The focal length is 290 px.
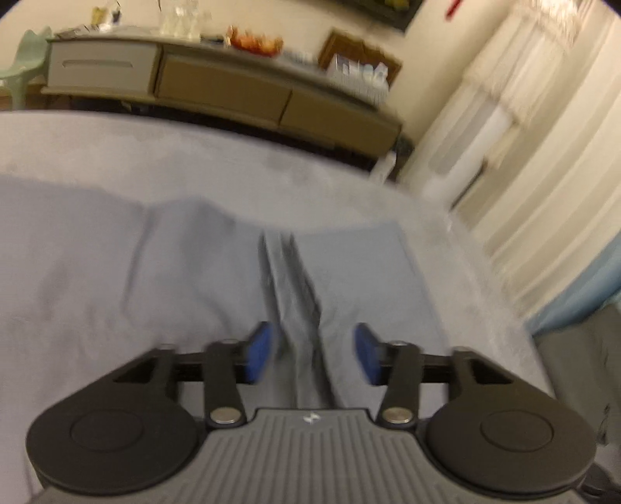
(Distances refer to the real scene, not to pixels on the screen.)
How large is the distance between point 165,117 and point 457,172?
154.9 cm

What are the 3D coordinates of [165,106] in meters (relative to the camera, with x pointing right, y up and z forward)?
(-0.655, 0.703, 1.030)

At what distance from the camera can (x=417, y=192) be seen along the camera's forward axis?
5.250ft

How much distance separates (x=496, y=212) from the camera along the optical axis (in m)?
1.50

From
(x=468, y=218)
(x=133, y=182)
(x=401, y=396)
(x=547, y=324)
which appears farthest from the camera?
(x=468, y=218)

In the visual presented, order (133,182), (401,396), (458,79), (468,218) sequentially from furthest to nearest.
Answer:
(468,218)
(458,79)
(133,182)
(401,396)

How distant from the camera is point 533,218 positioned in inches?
50.28

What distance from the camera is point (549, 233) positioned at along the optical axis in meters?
1.19

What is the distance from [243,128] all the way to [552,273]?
1.75 meters

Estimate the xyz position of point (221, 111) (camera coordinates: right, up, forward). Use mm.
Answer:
(-380, 635, 1043)

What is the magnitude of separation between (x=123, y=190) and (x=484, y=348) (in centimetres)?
42.6

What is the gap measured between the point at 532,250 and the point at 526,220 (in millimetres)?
174

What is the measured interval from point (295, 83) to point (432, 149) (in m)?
0.87

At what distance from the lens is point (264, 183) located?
0.32m

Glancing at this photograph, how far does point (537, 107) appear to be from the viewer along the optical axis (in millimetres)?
1061

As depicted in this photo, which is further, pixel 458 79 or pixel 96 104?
pixel 458 79

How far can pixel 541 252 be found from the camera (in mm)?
1236

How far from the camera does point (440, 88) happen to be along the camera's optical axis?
1.42 meters

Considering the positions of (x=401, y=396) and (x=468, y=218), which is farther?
(x=468, y=218)

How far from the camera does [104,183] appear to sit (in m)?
0.22

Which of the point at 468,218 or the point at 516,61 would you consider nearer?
the point at 516,61

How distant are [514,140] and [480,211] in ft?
1.72

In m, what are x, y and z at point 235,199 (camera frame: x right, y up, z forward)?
(-0.078, 0.066, 0.281)
